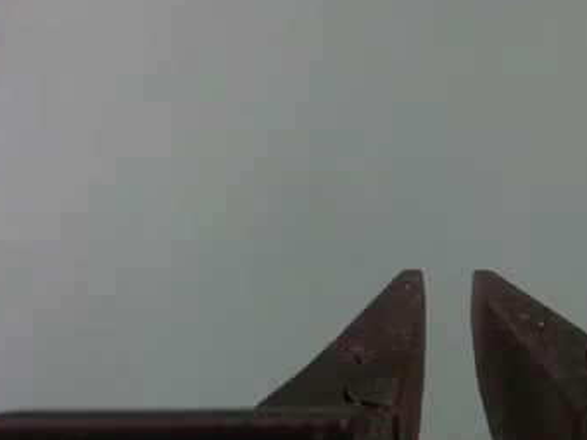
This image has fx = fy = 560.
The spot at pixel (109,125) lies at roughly 7.4 inches from the camera.
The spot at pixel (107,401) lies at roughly 7.2 inches from the camera.
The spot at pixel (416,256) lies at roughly 6.5 inches from the camera.
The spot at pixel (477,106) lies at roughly 6.4 inches from the camera.
